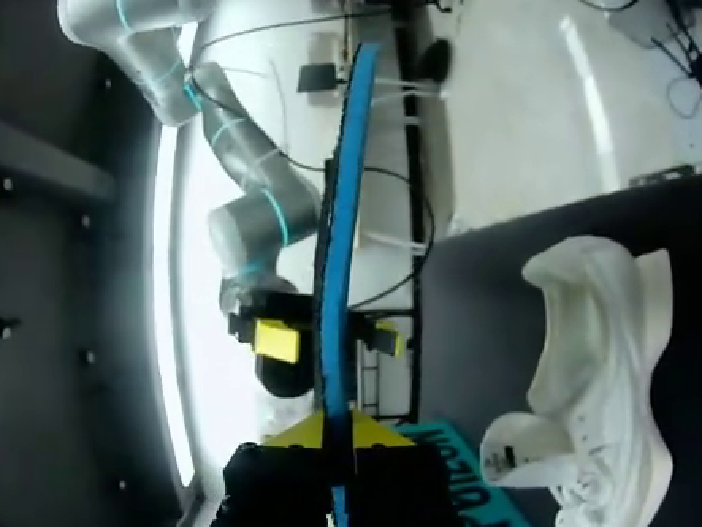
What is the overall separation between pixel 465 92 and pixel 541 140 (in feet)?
3.275

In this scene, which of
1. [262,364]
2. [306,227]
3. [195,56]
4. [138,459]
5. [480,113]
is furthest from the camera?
[195,56]

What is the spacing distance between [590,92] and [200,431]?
4132 mm

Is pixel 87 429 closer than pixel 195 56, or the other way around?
pixel 87 429

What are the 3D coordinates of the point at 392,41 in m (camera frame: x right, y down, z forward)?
(0.482, -2.521, 3.175)

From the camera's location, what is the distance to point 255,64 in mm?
3106

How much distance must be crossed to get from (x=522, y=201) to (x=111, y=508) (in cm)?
425.8

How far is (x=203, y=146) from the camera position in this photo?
3073 mm

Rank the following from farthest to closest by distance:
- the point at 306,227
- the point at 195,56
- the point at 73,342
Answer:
the point at 195,56, the point at 73,342, the point at 306,227

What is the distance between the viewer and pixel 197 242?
119.85 inches

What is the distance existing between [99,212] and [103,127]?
36.33 inches

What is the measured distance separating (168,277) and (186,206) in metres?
0.776

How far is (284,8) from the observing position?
3.111 m

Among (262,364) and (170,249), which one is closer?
(262,364)

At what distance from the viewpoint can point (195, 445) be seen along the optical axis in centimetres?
301.7

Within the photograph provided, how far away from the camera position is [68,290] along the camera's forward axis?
215.0 cm

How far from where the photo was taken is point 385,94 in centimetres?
291.3

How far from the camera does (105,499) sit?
194.6cm

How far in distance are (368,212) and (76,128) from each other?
2.962 m

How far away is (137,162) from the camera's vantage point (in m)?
2.699

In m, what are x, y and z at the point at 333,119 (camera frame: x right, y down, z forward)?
(-0.165, -1.449, 3.140)

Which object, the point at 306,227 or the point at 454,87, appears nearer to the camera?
the point at 306,227

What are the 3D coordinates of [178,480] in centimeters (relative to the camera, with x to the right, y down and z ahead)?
(-170.4, 212.4, 247.0)
